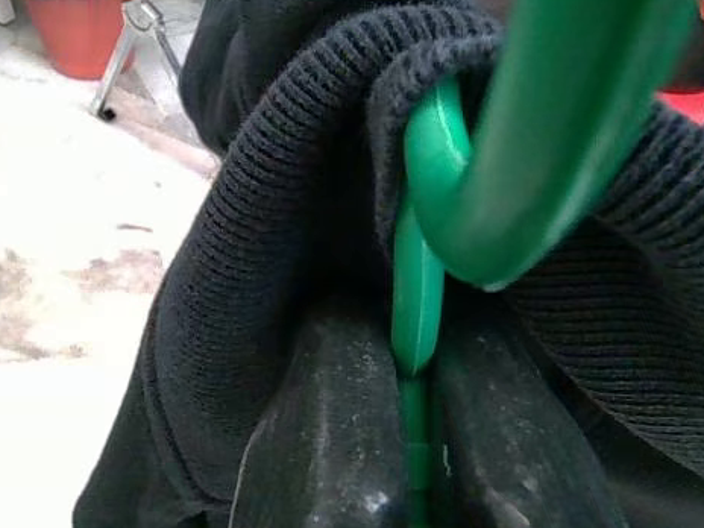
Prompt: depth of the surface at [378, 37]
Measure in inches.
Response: Roughly 2.6 in

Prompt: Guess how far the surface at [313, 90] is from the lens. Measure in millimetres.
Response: Roughly 68 mm

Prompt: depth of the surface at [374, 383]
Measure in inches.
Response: Roughly 2.5 in

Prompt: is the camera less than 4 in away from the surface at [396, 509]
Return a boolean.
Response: True

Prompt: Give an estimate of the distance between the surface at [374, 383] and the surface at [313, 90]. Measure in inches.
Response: Roughly 1.3 in

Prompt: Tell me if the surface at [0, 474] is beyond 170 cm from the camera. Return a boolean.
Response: False

